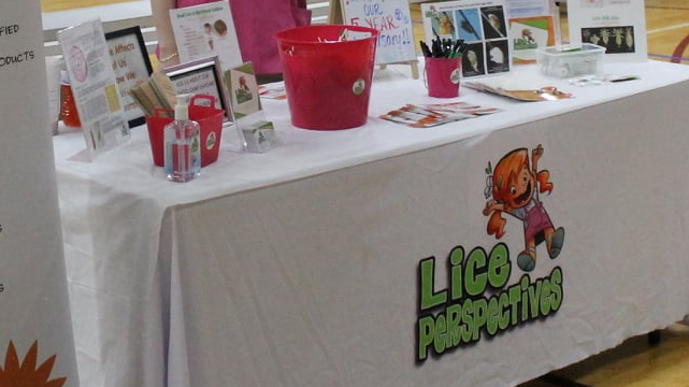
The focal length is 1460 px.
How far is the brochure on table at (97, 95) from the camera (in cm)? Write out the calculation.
Edges: (77, 24), (109, 148)
Physical span ≈ 27.2 cm
Span in pixels = sqrt((109 - 77)^2 + (148 - 24)^2) = 128 px
Distance = focal length * physical span / span in pixels = 1460 * 27.2 / 128 = 310.2 cm
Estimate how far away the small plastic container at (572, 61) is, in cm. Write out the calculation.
Edges: (538, 62), (604, 58)
Physical span ≈ 17.0 cm
Span in pixels = sqrt((604 - 538)^2 + (62 - 58)^2) = 66 px
Distance = focal length * physical span / span in pixels = 1460 * 17.0 / 66 = 376.1 cm
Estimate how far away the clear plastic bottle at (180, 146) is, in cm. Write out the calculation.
Edges: (182, 117), (182, 182)
Physical span ≈ 12.8 cm
Span in pixels = 182 - 117 = 65 px
Distance = focal length * physical span / span in pixels = 1460 * 12.8 / 65 = 287.5 cm
